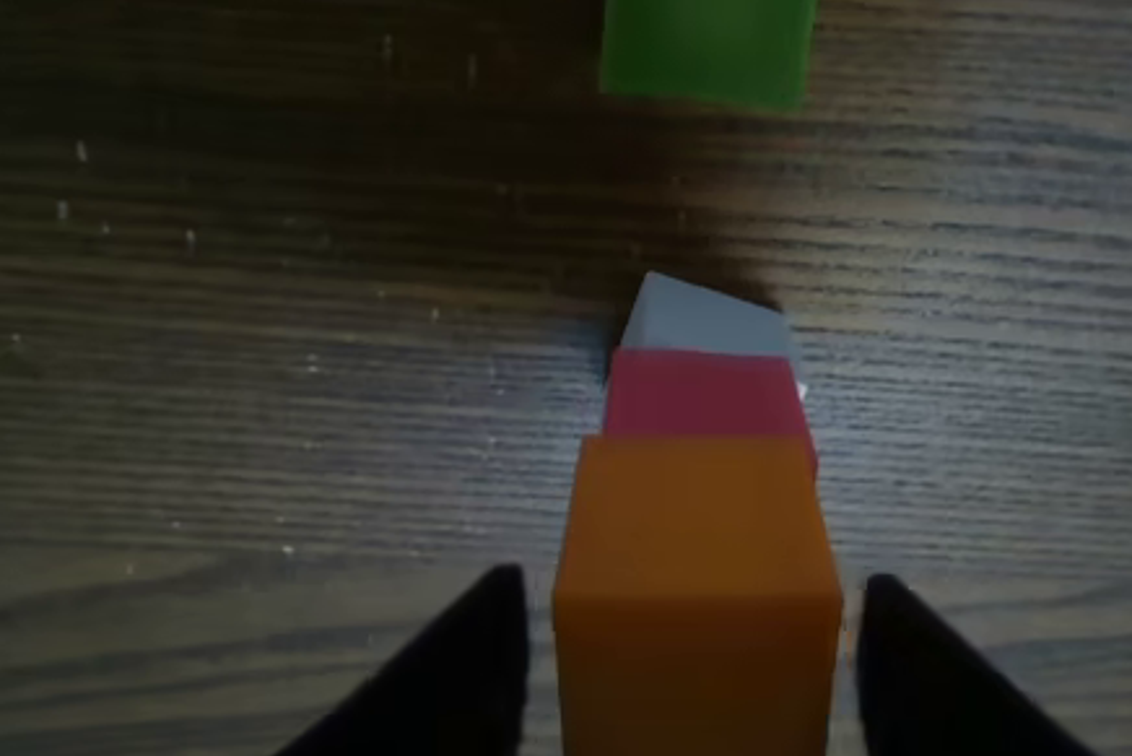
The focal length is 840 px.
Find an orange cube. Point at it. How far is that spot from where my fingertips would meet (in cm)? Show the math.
Where the fingertips would meet: at (684, 623), depth ≈ 9.6 cm
Orange cube: at (697, 598), depth ≈ 7.5 cm
Forward = object depth - fingertip depth = 7.5 - 9.6 = -2.1 cm
Right of the fingertips ≈ 0.1 cm
Down from the fingertips ≈ -1.0 cm
Total distance = sqrt(forward^2 + right^2 + down^2) = sqrt((-2.1)^2 + 0.1^2 + (-1.0)^2) = 2.3 cm
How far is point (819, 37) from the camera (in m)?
0.13
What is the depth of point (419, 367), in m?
0.15
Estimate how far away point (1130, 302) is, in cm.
14.7
